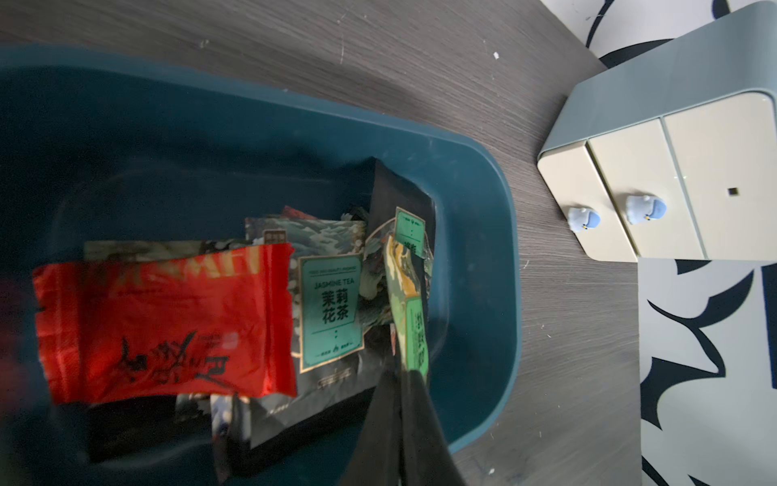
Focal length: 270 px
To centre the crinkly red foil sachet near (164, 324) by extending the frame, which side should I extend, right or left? left
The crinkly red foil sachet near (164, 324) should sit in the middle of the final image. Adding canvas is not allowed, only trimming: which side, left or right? right
